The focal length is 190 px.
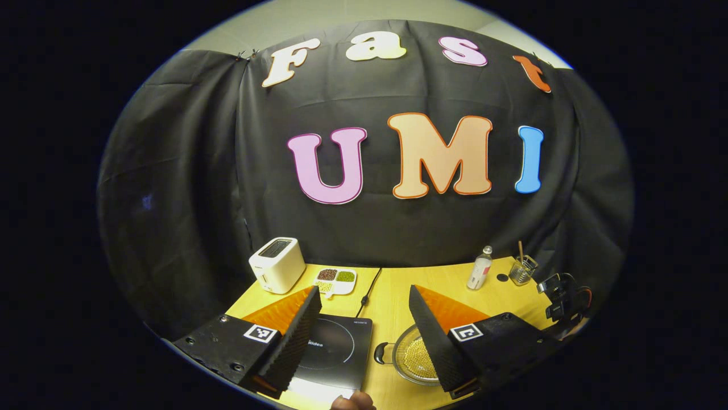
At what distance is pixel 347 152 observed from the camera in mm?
540

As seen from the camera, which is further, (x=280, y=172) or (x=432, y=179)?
(x=280, y=172)

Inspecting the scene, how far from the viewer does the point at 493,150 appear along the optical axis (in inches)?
17.83

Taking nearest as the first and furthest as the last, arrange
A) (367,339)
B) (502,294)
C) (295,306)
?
(295,306) → (367,339) → (502,294)

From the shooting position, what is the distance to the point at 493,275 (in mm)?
515

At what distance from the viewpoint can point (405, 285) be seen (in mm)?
559

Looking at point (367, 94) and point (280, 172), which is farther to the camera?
point (280, 172)

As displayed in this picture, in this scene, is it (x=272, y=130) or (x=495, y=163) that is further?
(x=272, y=130)

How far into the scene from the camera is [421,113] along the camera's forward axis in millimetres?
456

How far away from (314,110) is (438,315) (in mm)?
655

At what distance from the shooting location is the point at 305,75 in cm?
46.7

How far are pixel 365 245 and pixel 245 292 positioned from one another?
0.521 meters

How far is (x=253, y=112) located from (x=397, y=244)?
83.2 cm

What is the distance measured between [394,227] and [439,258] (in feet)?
0.786

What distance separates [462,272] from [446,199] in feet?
1.079

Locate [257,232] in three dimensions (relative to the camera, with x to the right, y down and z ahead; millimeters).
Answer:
(-479, 121, 701)

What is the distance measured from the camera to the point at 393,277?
611 mm

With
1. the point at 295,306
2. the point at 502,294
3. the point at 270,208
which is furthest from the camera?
the point at 270,208

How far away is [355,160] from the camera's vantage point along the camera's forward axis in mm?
547

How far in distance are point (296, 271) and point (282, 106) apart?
695mm

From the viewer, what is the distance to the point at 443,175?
0.515 metres

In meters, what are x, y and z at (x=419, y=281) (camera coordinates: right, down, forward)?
(0.191, 0.291, 0.571)

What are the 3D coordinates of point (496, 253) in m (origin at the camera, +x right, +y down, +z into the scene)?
(0.534, 0.205, 0.578)
